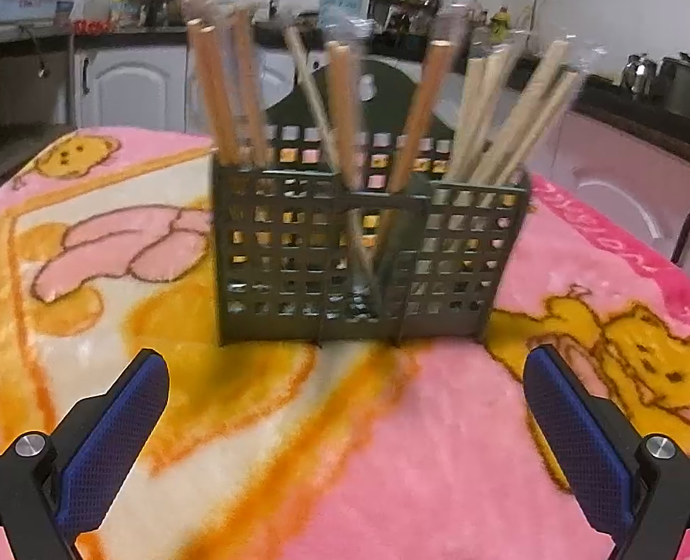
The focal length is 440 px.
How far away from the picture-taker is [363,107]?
26.1 centimetres

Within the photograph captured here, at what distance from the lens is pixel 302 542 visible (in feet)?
0.50

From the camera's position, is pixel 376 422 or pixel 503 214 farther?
pixel 503 214

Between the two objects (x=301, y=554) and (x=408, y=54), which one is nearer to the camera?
(x=301, y=554)

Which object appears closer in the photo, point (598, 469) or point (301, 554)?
point (598, 469)

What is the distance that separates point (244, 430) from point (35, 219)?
31.5cm

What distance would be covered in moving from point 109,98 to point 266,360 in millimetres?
1435

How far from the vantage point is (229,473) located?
0.17 metres

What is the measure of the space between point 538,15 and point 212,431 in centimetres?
195.9

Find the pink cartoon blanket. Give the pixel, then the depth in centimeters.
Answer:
[270,494], 17.0 centimeters

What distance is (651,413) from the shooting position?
0.731 ft

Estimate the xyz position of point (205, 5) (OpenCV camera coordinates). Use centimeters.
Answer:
(-5.1, -9.8, 13.0)

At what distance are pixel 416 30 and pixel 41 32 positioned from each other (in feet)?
4.80

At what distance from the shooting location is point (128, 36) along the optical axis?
3.818 ft

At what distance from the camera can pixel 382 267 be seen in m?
0.25

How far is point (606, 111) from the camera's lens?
0.57 meters

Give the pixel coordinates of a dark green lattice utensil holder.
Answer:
[365, 257]

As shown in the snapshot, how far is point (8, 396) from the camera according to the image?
6.99 inches

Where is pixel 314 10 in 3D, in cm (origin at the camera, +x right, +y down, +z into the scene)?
(-13.4, -117.8, 165.2)
